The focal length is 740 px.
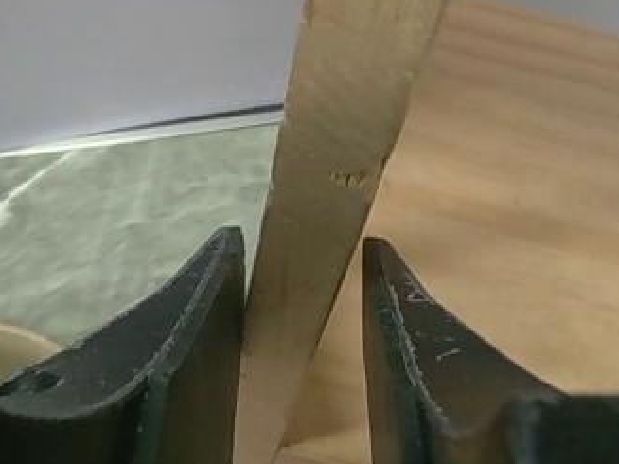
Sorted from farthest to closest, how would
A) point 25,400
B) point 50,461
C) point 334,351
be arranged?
point 334,351 → point 25,400 → point 50,461

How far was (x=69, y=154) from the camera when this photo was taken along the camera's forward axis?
483 mm

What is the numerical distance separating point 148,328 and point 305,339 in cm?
4.2

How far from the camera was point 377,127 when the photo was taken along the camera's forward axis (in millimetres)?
88

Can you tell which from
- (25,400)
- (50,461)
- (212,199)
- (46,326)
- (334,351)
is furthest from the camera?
(212,199)

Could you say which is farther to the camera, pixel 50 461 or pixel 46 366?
pixel 46 366

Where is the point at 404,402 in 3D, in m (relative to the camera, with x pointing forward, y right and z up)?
(0.071, 0.009, -0.016)

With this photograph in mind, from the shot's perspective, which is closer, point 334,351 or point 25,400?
point 25,400

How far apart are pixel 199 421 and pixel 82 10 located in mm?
369

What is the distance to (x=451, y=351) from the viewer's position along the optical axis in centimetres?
8.8

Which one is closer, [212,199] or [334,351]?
[334,351]

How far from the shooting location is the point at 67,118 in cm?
47.9

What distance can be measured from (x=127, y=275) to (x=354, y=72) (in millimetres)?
380

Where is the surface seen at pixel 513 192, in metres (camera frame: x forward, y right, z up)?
(0.233, 0.065, 0.013)

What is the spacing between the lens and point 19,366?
0.360 metres

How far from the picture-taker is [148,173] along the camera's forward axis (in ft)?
1.591

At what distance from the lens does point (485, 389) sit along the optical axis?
0.249 feet

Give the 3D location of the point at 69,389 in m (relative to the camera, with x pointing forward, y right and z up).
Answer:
(0.075, -0.023, -0.015)

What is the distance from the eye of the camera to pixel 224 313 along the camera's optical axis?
0.361 feet

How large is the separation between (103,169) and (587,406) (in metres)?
0.473

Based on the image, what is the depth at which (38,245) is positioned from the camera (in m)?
0.443

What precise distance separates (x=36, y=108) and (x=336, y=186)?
0.409 metres

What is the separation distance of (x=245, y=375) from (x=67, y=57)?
1.138 ft
